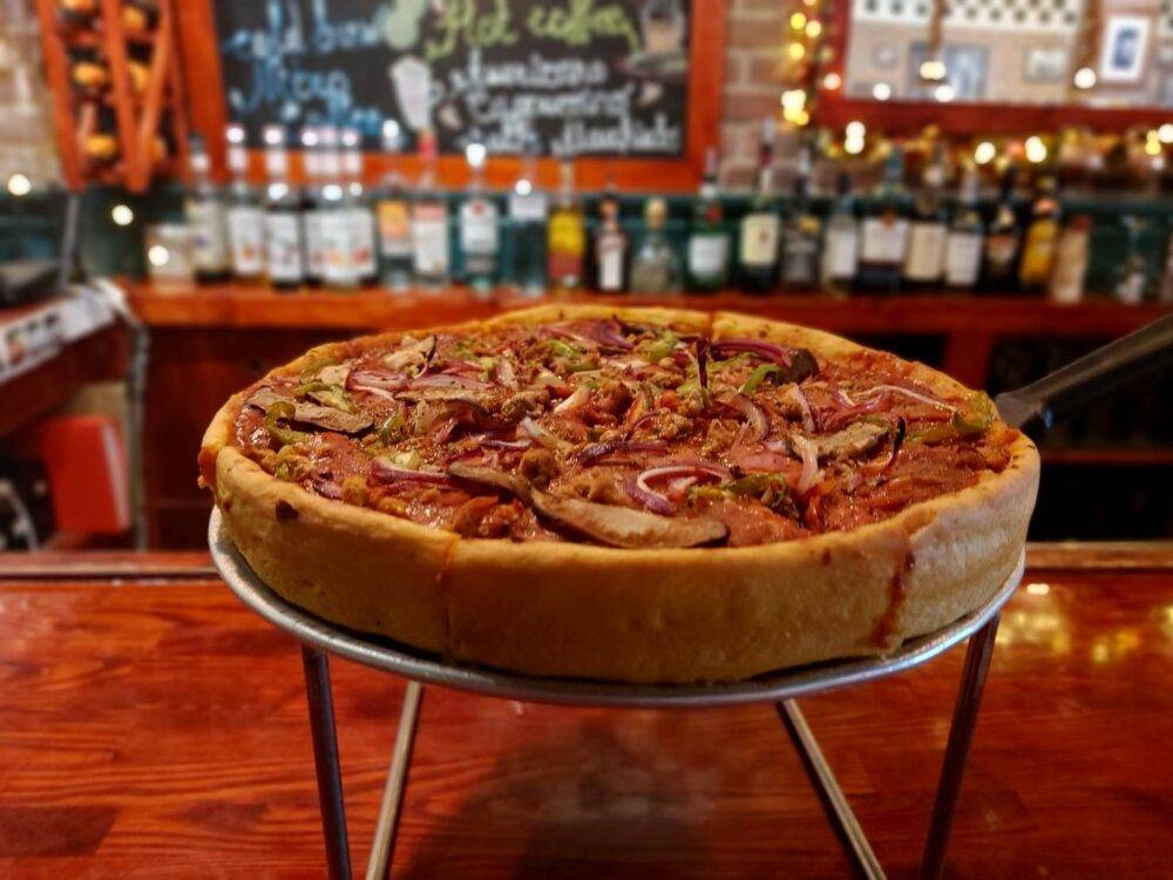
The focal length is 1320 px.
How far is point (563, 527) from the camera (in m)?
0.562
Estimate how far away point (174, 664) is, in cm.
78.5
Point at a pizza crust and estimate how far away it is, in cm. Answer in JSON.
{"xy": [629, 587], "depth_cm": 52.4}
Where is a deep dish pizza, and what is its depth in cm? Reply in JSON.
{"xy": [623, 494], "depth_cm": 59.5}
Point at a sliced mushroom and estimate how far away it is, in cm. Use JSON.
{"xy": [629, 523], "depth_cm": 55.7}
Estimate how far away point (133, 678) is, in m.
0.771
